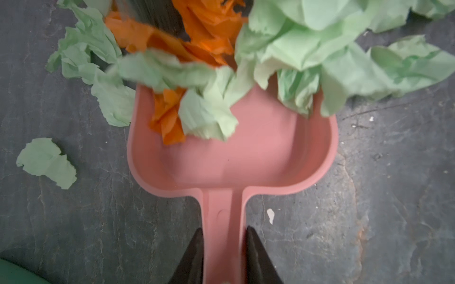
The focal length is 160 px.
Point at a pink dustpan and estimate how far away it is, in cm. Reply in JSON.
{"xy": [277, 155], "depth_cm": 12.5}
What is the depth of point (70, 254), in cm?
17.2
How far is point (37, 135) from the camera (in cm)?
18.5
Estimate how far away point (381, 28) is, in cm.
12.0
